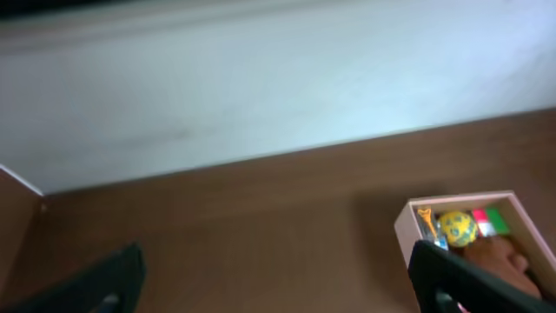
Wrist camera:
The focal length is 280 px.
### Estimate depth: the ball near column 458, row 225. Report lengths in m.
It's about 0.509 m away.

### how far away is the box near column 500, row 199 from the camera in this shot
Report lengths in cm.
Approximately 51.4 cm.

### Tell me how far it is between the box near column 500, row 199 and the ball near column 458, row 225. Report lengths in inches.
~3.7 in

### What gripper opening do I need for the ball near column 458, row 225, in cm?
Roughly 5.6 cm.

